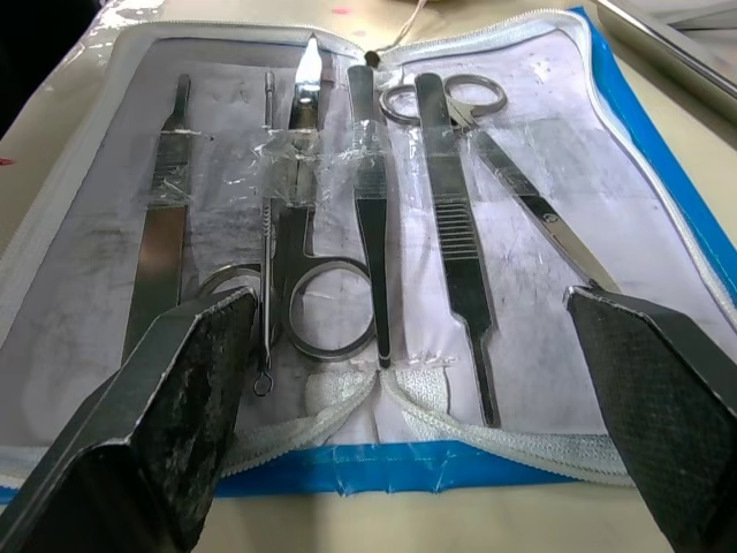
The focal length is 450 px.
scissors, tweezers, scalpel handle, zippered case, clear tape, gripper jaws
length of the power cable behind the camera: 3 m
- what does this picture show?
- an open zippered case with metal tools like scissors and tweezers held in by clear tape, with two dark gripper jaws in front of it.
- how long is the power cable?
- it's 3 m long
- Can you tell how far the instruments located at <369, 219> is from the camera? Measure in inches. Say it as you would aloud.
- Five inches.
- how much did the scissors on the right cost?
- i can't tell their price from a photo.
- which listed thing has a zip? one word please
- case
